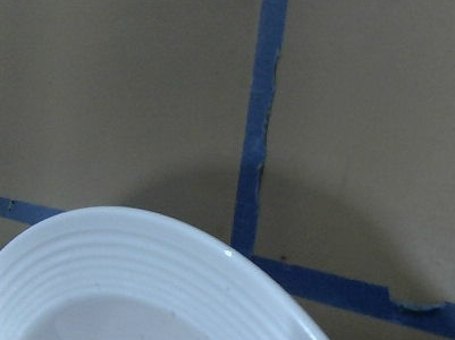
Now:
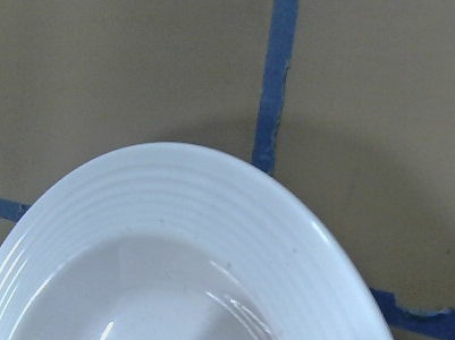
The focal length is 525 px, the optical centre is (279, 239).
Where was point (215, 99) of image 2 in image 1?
[205, 90]
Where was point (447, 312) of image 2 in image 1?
[443, 306]
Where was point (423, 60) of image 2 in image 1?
[417, 47]
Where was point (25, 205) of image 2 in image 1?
[15, 202]
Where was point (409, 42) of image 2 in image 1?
[402, 29]
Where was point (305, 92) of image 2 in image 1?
[297, 82]
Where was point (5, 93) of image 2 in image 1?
out of view
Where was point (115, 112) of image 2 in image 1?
[104, 106]
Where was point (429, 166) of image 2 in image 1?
[423, 156]
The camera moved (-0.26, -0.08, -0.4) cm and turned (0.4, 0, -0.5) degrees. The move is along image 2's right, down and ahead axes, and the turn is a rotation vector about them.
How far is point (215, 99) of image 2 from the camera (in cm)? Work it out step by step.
In image 1: (205, 90)
Lens distortion: small
Without the rotation = (205, 90) rotated by (-0.4, 0, 0.5) degrees = (206, 93)
Shift in x = 206 - 215 = -9 px, too small to triangulate
Depth ~ 19.1 cm
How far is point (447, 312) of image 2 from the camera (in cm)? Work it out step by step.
In image 1: (443, 306)
Lens distortion: small
Without the rotation = (443, 306) rotated by (-0.4, 0, 0.5) degrees = (443, 311)
Shift in x = 443 - 447 = -4 px, too small to triangulate
Depth ~ 14.9 cm
